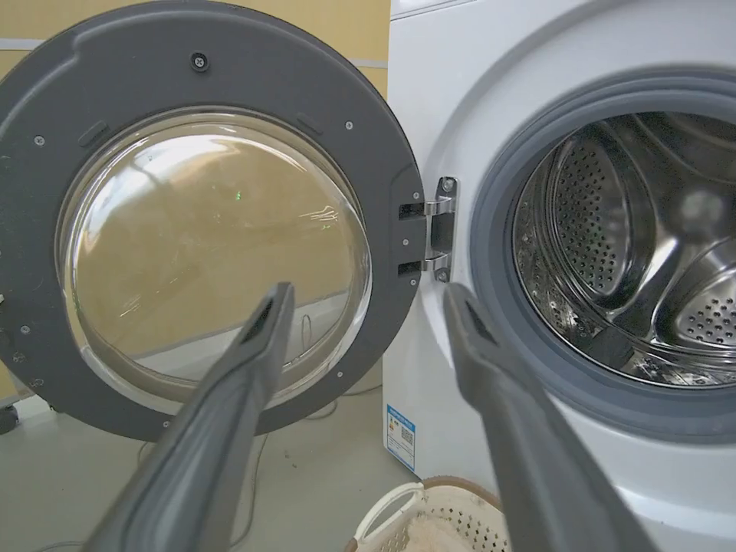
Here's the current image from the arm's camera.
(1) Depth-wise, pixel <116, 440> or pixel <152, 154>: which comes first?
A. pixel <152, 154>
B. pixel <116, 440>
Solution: A
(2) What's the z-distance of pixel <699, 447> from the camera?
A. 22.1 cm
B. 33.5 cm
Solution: B
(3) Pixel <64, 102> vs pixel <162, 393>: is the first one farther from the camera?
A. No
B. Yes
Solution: A
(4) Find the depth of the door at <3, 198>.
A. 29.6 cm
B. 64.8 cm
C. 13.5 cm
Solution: A
